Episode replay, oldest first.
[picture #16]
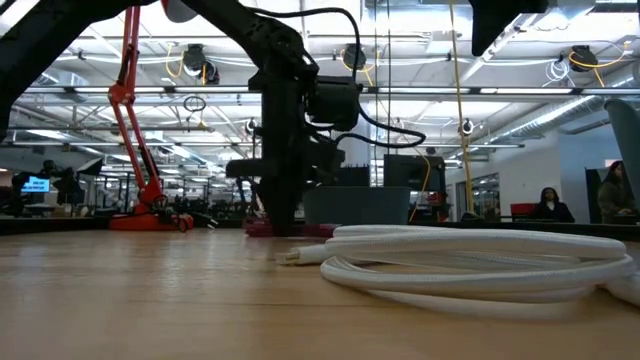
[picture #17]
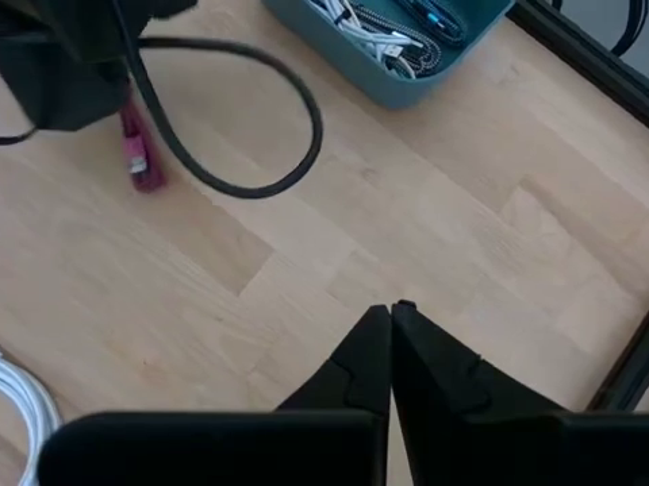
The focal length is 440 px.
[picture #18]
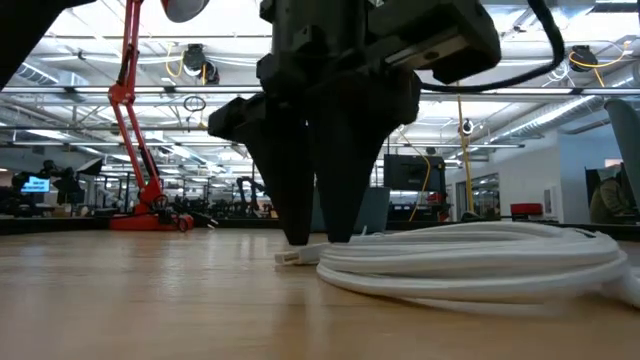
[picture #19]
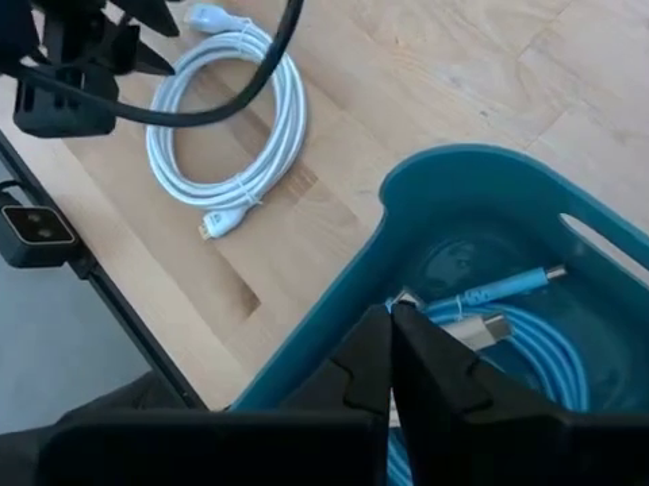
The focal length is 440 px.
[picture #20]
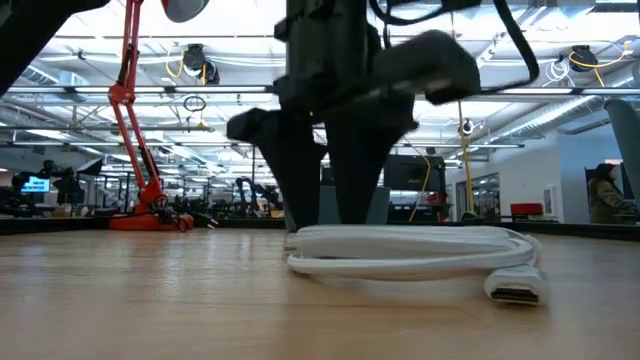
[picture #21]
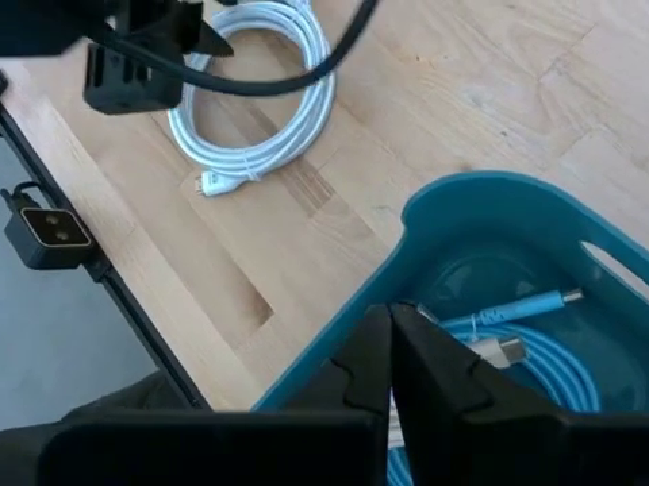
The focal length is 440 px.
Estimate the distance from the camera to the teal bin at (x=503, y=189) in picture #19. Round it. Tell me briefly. Roughly 19 cm from the viewpoint.
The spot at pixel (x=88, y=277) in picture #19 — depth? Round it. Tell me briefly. I'd estimate 38 cm.
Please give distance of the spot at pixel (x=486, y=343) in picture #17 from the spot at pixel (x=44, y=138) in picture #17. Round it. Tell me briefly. approx 40 cm
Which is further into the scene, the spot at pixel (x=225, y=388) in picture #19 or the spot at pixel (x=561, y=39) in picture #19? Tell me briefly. The spot at pixel (x=225, y=388) in picture #19, it's more distant.
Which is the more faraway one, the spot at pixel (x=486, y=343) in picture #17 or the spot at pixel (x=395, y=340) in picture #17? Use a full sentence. The spot at pixel (x=486, y=343) in picture #17 is the farther one.
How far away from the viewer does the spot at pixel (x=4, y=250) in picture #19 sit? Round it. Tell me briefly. 34 cm or so.
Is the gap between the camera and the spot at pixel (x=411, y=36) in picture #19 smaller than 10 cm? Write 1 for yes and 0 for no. 0
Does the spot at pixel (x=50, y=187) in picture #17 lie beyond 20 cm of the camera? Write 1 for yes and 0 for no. 1
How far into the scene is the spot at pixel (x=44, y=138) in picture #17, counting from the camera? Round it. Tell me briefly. Estimated at 36 cm.
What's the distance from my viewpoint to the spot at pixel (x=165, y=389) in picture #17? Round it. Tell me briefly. Maybe 34 cm.
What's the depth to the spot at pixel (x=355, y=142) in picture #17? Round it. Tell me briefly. 37 cm or so.
